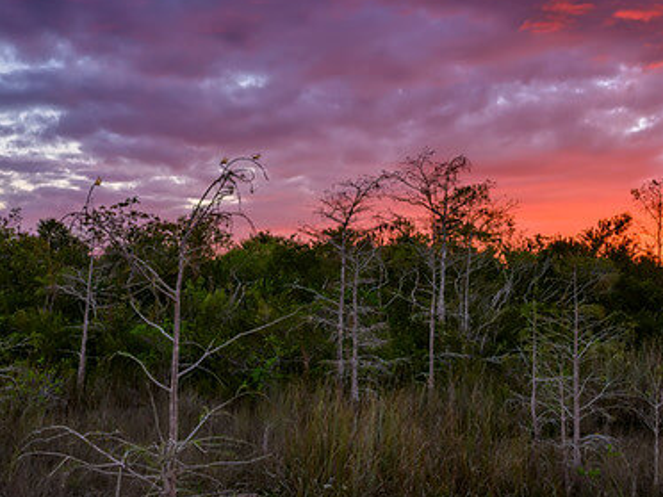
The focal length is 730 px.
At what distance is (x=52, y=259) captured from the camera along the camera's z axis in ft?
46.8

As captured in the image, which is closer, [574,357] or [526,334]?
[574,357]

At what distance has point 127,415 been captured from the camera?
9892 mm

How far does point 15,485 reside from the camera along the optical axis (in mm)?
7482

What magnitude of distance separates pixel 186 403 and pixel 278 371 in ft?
7.26

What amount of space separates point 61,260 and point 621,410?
10603mm

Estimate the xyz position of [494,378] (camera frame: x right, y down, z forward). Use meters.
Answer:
(2.58, 2.05, 11.71)

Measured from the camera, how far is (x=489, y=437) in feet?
27.0

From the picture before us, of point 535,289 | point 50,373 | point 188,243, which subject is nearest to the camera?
point 188,243

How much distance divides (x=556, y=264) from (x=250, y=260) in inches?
247

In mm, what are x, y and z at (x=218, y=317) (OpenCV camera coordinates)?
(-1932, 1173, 12609)

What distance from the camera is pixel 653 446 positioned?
399 inches

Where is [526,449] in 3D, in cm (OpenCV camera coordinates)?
(206, 211, 785)

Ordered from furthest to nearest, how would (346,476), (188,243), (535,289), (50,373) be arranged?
(535,289) > (50,373) > (346,476) > (188,243)

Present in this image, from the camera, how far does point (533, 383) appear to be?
847 cm

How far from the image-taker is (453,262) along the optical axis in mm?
13120

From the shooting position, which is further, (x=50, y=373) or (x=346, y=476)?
(x=50, y=373)

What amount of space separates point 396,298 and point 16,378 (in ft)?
21.3

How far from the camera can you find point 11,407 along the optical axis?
937cm

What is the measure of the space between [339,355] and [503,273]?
580 cm

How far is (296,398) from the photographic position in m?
9.27

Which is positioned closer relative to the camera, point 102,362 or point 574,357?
point 574,357

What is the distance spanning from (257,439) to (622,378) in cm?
612
